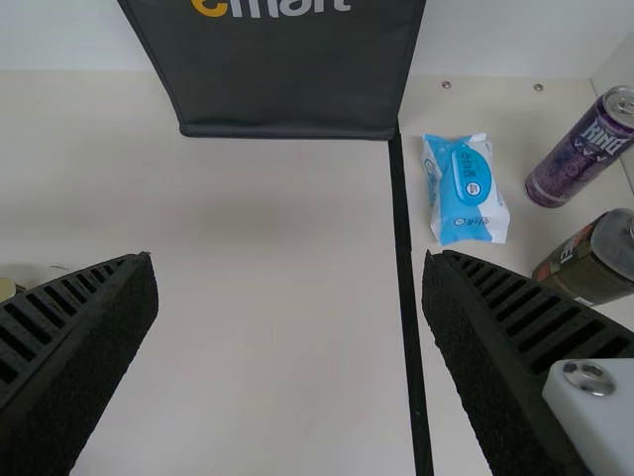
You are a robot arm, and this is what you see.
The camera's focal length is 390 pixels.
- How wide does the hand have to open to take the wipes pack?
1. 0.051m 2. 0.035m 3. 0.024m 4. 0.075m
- 4.
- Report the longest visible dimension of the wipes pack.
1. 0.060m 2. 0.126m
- 2.
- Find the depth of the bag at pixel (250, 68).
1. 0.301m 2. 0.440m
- 2.
